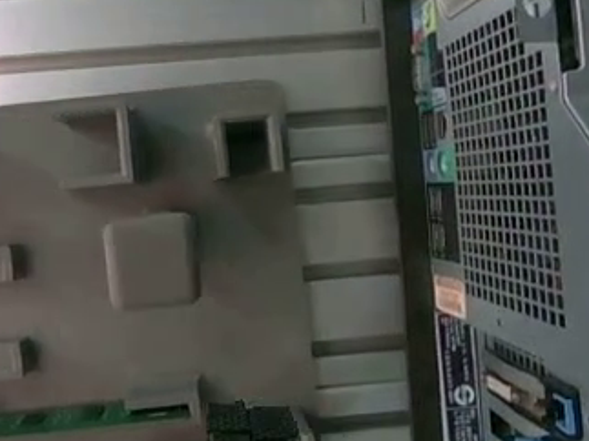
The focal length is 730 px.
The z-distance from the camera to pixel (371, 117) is thirty-eight centimetres.
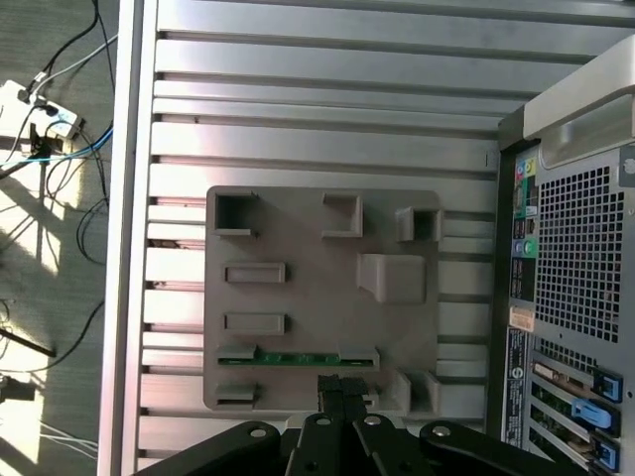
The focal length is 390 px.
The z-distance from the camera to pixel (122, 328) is thirty-seven centimetres.
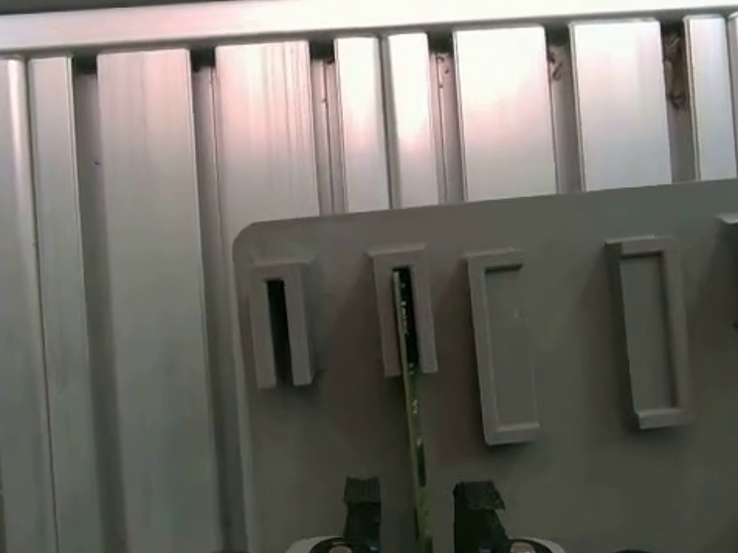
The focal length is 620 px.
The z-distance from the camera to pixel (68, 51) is twenty-one centimetres.
